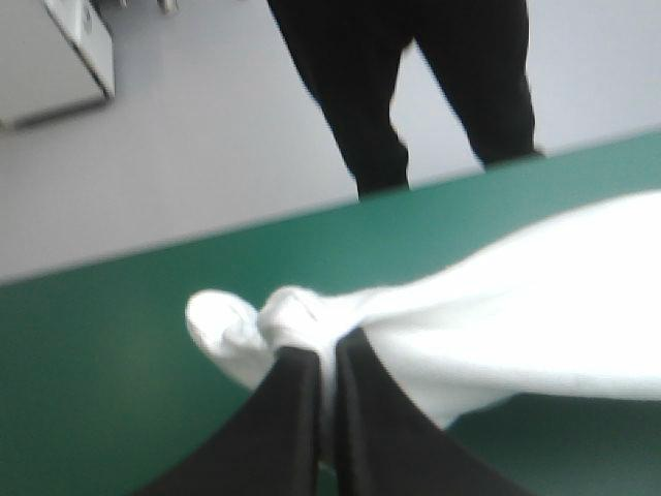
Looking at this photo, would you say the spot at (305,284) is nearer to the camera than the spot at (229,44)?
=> yes
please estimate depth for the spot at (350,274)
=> 17.7 in
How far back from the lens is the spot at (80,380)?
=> 17.0 in
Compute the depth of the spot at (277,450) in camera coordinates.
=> 2.7 in
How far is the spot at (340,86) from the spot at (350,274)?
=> 19.5 in
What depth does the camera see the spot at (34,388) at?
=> 17.1 in
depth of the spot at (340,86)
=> 33.9 in
